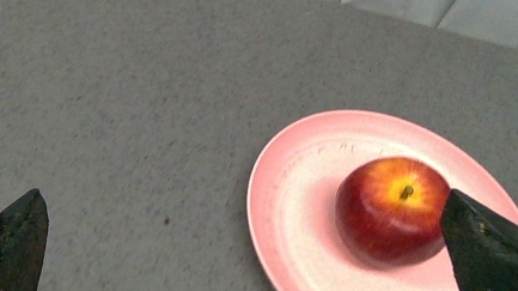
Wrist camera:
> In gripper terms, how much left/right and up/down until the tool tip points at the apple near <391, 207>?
You'd go 123 millimetres right and 145 millimetres down.
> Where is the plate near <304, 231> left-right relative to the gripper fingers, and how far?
Should be 76 millimetres right.
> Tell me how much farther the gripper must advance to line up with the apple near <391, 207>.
About 169 millimetres along the axis.
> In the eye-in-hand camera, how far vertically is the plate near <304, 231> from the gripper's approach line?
I'd say 198 millimetres down.
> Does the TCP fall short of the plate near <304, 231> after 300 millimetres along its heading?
no
